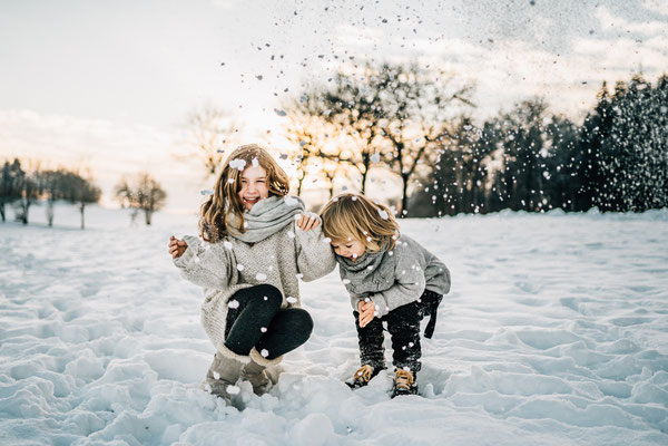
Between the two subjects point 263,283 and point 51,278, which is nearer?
point 263,283

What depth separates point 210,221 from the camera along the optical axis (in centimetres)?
232

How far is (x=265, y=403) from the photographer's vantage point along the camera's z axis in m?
2.16

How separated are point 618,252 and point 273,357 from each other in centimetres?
673

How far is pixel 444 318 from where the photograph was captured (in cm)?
371

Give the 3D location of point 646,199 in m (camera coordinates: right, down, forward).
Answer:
(15.90, -1.22, 20.91)

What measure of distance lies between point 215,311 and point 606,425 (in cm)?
205

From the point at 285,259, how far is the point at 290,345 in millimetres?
481

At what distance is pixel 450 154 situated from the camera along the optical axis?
24031 millimetres

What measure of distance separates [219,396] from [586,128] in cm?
2746

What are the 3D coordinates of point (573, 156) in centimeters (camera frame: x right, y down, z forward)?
(1524, -421, 2608)

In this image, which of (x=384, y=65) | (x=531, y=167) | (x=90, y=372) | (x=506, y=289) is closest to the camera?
(x=90, y=372)

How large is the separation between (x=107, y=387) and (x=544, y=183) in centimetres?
3218

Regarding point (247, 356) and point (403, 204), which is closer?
point (247, 356)

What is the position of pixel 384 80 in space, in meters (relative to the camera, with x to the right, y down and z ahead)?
(1.62, -4.55, 13.16)

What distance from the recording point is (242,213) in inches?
91.7

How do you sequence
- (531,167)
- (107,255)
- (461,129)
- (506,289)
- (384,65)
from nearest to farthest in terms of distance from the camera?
(506,289) < (107,255) < (384,65) < (461,129) < (531,167)

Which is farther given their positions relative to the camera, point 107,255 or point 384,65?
point 384,65

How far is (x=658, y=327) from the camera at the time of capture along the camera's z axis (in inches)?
128

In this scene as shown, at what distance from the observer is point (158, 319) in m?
3.61

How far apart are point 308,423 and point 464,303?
268cm

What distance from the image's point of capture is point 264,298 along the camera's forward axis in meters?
2.12

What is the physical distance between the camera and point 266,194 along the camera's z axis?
2.39 metres
